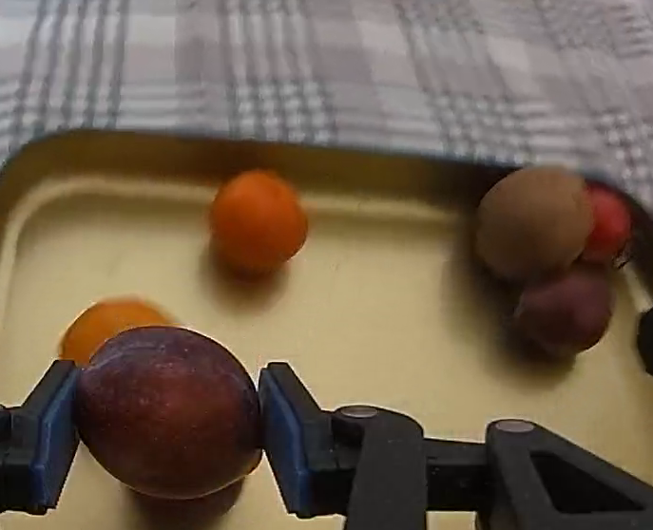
- measured depth of the spot at [331, 170] (centimetres): 30.5
- the spot at [222, 2] behind the spot at [270, 343] (depth) (centimetres): 7.6
- the spot at [635, 471] depth from viewpoint (centimetres): 28.2
- the spot at [529, 301] distance from viewpoint (centimetres): 28.8
- sensor-to-spot at [486, 16] distance (centimetres): 38.8
- the spot at [139, 422] observed depth (centimetres): 12.5
- measured distance the spot at [529, 301] to the spot at [270, 343] (centimetres): 10.9
